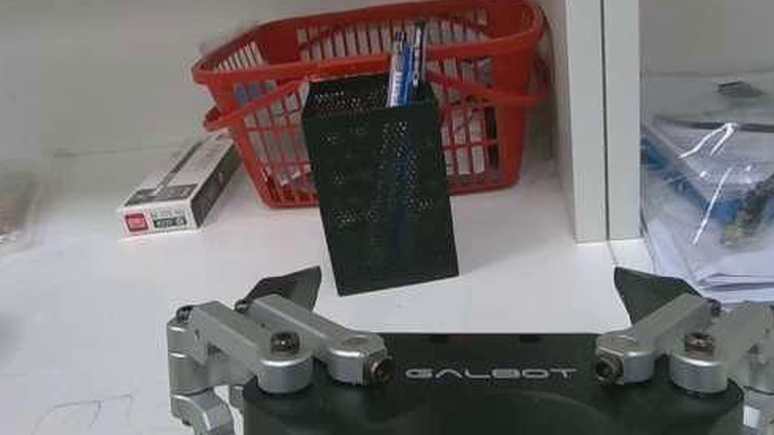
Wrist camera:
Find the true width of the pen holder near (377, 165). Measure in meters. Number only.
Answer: 0.070
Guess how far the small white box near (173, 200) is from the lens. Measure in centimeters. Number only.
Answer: 45.7
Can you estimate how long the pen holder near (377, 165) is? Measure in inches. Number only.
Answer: 5.1
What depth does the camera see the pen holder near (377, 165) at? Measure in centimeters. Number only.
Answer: 33.2
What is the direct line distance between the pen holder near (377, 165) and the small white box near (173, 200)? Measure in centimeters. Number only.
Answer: 20.8
